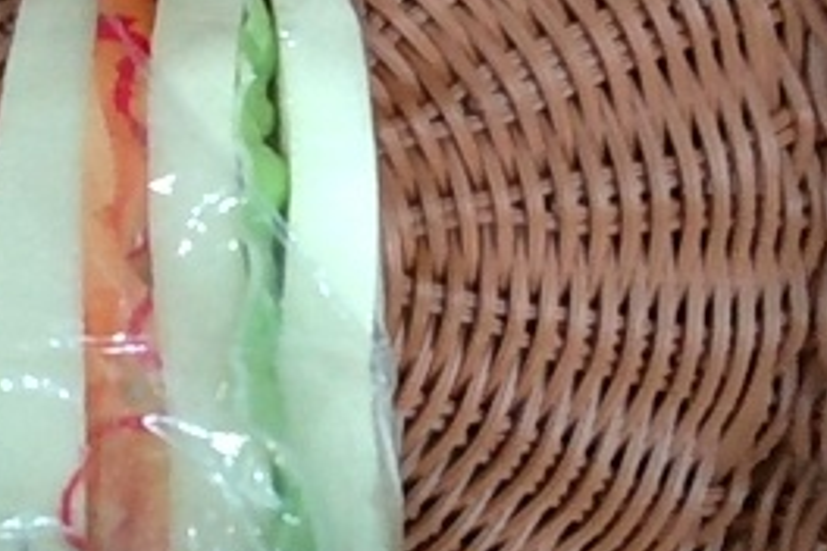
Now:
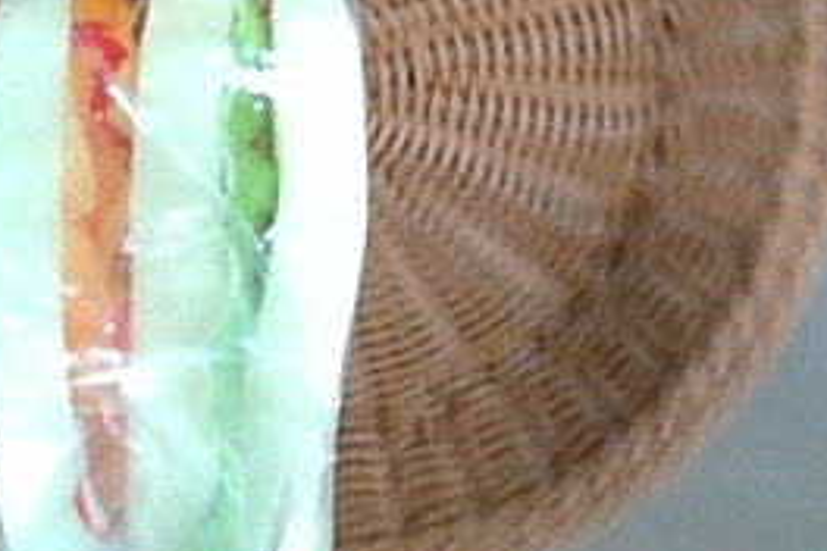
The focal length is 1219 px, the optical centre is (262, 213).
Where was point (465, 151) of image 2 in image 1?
[476, 379]
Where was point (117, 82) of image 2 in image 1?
moved
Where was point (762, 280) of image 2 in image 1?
out of view
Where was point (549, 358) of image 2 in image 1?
out of view
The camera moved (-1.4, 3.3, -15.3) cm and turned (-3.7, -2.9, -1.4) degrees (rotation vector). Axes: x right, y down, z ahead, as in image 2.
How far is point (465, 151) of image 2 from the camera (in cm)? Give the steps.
Same point in image 1: (476, 379)
Lens distortion: small
With the camera's turn undone = (476, 379) rotated by (3.7, 2.9, 1.4) degrees = (535, 307)
Shift in y = 307 − 151 = 156 px
Pixels from centre = 307 − 213 = 94 px
Depth = (focal length × move down − pixels from centre × move ahead) ÷ shift = (1219 × 3.3 − 94 × (-15.3)) ÷ 156 = (4022.7 − (-1438.2)) ÷ 156 = 5460.9 ÷ 156 = 35.0 cm
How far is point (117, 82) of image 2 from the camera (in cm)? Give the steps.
Same point in image 1: it moved, so can't triangulate
Depth by eye ≈ 14.3 cm
